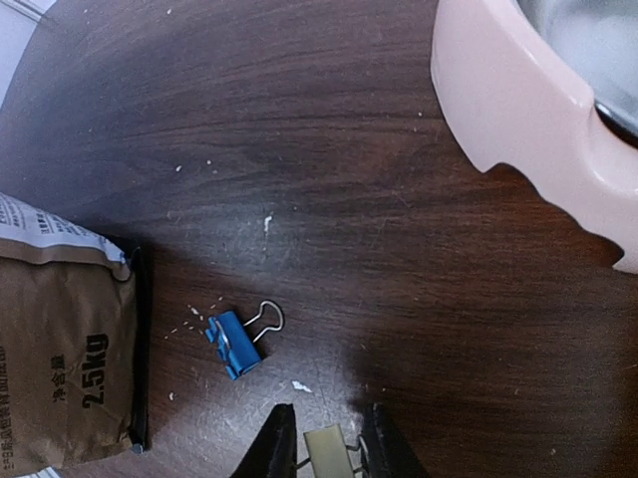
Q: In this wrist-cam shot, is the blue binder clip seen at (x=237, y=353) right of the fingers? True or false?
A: False
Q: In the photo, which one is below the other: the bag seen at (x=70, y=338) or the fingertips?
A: In the photo, the fingertips are below the bag seen at (x=70, y=338).
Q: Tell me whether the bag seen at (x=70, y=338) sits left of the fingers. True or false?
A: True
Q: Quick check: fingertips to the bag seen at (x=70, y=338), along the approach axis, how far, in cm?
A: 2.2 cm from the fingertips.
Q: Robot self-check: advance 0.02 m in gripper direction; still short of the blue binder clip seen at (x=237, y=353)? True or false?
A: True
